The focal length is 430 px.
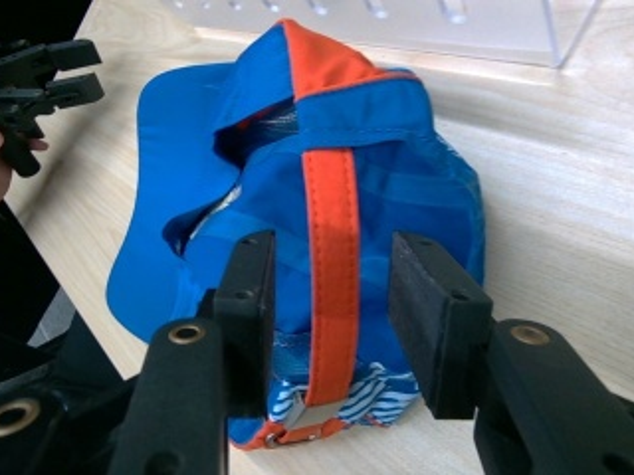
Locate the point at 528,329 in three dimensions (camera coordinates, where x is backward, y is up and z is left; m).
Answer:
(-0.071, -0.015, -0.034)

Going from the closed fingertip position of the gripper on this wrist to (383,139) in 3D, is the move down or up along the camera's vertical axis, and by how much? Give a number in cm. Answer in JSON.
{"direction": "up", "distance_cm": 3.5}

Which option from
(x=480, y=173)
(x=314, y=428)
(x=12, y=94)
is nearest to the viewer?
(x=314, y=428)

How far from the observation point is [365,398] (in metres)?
0.145

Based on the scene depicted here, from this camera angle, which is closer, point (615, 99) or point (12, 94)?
point (615, 99)

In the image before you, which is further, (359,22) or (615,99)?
(359,22)

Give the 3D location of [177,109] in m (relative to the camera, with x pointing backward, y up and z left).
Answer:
(-0.268, 0.081, 0.089)

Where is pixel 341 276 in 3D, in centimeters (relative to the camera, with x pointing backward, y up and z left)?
(-12.4, -1.1, -0.7)

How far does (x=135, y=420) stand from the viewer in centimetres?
5.0

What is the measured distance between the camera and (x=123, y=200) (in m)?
0.337

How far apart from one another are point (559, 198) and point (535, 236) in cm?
1.6

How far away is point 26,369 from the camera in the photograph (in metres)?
0.535

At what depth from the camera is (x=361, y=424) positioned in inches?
6.40

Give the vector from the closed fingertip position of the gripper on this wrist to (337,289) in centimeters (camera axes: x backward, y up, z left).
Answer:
(-1.1, -0.9, -0.2)

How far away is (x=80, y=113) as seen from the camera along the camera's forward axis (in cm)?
44.2

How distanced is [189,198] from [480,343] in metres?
0.237

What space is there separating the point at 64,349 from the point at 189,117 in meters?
0.325

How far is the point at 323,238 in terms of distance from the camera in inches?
4.85

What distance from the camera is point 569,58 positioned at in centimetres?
17.2

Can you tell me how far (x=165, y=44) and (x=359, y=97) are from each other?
310 millimetres

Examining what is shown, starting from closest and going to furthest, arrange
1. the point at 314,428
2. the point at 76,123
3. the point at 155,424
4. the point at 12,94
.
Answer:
1. the point at 155,424
2. the point at 314,428
3. the point at 12,94
4. the point at 76,123

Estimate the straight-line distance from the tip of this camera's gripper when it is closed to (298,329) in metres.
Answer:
0.044

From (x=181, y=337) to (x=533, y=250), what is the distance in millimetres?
136

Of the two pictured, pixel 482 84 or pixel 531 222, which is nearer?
pixel 531 222

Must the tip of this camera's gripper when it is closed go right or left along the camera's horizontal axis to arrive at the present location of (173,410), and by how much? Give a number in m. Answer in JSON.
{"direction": "left", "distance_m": 0.021}

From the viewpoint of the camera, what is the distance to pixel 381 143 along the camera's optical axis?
0.131m

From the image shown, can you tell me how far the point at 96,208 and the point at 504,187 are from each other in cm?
32.3
